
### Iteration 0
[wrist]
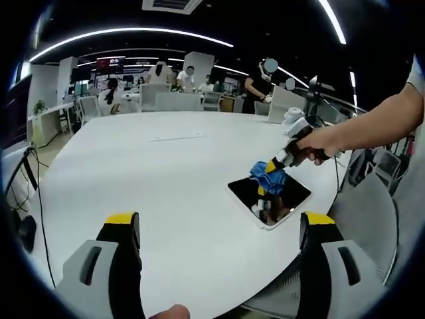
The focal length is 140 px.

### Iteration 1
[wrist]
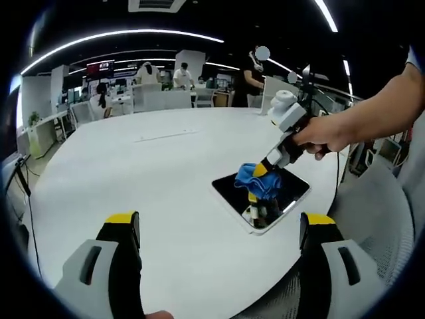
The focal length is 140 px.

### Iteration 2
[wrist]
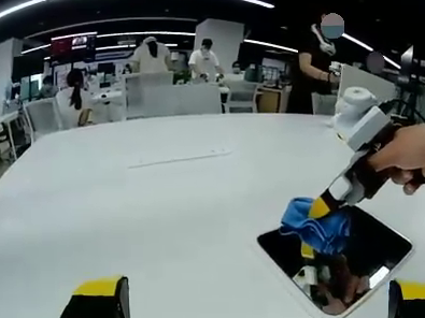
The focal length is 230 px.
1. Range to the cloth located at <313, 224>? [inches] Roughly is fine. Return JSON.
{"estimate_in": 11}
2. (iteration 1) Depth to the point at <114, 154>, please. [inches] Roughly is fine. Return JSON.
{"estimate_in": 17}
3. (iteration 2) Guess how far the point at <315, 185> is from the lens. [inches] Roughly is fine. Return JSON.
{"estimate_in": 19}
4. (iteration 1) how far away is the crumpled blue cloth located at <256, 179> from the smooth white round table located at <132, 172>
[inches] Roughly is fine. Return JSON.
{"estimate_in": 13}
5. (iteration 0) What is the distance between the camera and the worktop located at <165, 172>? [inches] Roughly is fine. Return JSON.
{"estimate_in": 15}
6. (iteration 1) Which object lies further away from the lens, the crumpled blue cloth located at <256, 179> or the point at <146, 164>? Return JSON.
{"estimate": "point at <146, 164>"}
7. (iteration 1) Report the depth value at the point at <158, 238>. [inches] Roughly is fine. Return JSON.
{"estimate_in": 8}
